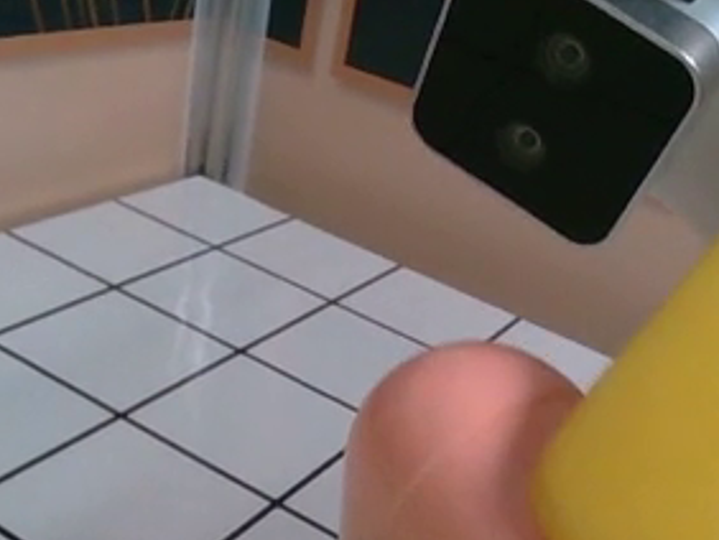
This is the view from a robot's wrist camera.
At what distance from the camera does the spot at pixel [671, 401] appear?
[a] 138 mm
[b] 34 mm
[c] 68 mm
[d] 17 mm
[c]
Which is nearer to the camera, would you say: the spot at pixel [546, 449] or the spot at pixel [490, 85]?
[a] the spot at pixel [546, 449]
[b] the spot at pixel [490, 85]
[a]
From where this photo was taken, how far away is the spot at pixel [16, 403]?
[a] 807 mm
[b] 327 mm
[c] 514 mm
[c]
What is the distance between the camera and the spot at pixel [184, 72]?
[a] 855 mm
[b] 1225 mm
[a]
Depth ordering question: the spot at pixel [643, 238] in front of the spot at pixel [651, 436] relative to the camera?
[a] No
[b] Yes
[a]
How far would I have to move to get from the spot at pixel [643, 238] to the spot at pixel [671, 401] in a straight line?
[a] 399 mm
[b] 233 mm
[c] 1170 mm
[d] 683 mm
[d]
